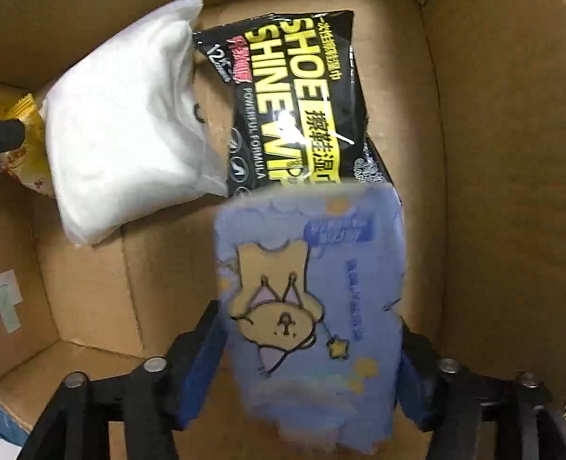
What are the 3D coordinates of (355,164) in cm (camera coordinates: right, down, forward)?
(3.7, -3.4, 14.7)

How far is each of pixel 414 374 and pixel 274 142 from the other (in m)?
0.12

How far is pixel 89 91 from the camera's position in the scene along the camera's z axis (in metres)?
0.13

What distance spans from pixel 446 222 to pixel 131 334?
0.25 meters

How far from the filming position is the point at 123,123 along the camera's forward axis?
13.2 centimetres

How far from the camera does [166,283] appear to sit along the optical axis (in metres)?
0.20

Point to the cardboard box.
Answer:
(517,99)

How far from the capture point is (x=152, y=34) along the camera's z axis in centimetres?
13.3

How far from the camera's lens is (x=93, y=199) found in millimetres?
143

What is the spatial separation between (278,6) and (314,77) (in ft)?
0.24

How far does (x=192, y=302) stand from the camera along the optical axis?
19.8cm

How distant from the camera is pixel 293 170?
14.8 cm

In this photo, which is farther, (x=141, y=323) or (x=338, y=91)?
(x=141, y=323)

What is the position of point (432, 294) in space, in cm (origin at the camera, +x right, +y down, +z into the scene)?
(9.4, 4.1, 16.6)

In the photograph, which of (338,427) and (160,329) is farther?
(160,329)

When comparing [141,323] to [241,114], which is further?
[141,323]

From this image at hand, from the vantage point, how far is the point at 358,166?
148 millimetres

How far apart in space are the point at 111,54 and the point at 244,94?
0.09 meters
